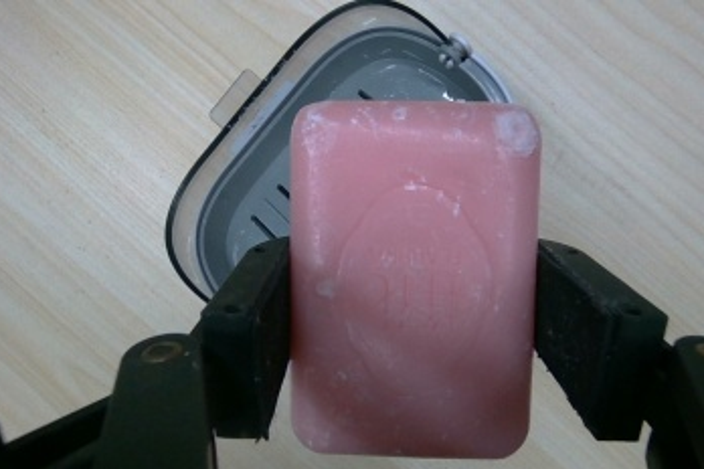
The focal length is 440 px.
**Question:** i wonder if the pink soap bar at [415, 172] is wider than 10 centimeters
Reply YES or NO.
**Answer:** NO

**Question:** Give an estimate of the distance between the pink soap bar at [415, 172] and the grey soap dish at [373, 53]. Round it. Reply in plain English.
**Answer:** From the pink soap bar at [415, 172] to the grey soap dish at [373, 53] it is 11 centimeters.

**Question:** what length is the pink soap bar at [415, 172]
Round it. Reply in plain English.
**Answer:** At its longest, the pink soap bar at [415, 172] measures roughly 7 centimeters.

